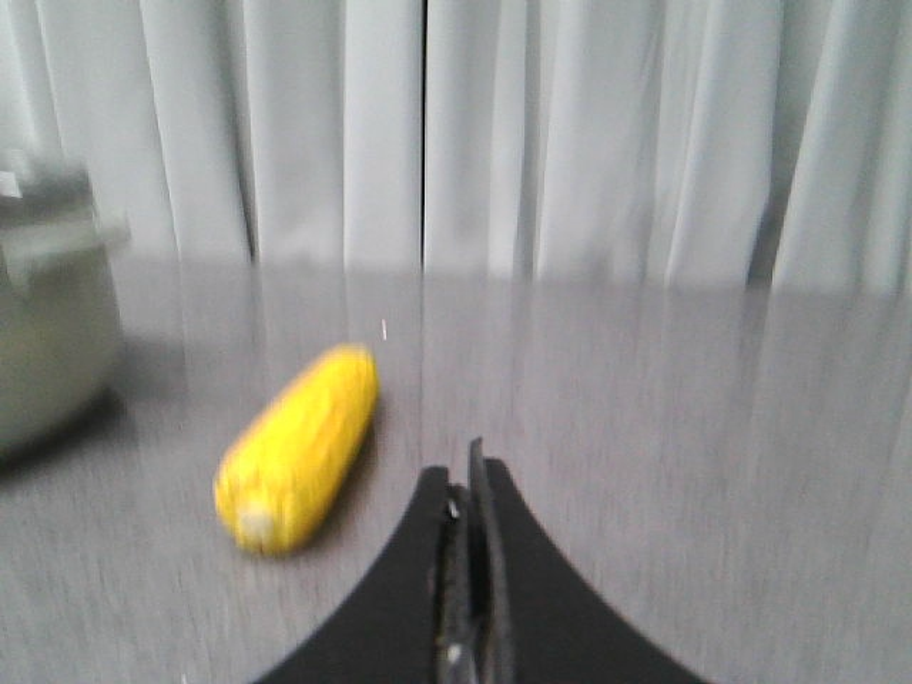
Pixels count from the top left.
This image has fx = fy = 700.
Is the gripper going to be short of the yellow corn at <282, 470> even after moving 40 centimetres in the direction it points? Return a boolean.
false
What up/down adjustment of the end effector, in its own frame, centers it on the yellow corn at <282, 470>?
down: 10.2 centimetres
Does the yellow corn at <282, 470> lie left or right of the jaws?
left
